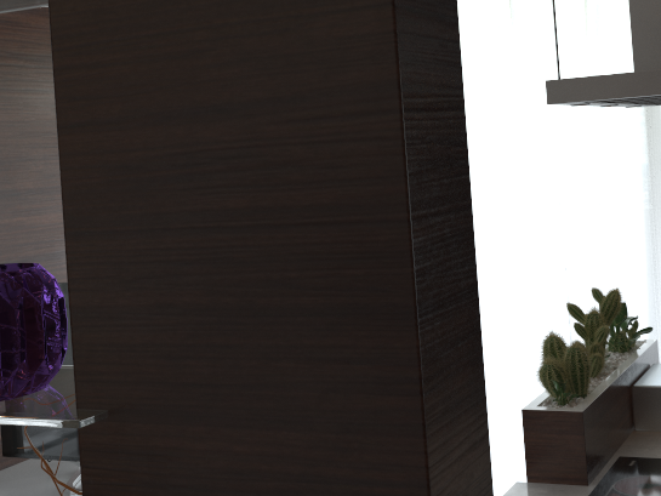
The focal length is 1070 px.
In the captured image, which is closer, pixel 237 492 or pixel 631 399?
pixel 237 492

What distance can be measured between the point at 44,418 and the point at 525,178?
418 centimetres

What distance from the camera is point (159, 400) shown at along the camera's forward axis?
768 millimetres

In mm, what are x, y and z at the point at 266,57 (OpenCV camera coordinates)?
(-42, -125, 698)

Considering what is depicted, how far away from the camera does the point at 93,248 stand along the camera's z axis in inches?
30.8

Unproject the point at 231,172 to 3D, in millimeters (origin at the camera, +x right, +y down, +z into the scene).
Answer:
(-66, -51, 720)

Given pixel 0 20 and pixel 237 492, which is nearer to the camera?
pixel 237 492

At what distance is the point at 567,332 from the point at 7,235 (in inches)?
97.2

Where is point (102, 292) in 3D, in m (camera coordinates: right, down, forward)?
(-0.16, 0.03, 0.78)

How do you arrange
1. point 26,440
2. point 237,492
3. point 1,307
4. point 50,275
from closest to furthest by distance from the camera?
point 237,492
point 1,307
point 50,275
point 26,440

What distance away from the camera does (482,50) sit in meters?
4.78

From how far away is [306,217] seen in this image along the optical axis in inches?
27.4

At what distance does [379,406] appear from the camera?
686mm

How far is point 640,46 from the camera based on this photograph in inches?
119

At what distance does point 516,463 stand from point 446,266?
4.39 metres

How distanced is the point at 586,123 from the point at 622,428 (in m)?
1.73

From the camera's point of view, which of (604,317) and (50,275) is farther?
(604,317)

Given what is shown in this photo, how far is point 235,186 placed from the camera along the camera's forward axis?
72cm

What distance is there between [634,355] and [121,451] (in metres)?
3.06

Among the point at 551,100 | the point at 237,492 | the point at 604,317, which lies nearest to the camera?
the point at 237,492

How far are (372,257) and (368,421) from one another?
0.10 metres

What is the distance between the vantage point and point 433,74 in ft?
2.30

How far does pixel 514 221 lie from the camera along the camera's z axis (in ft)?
15.6
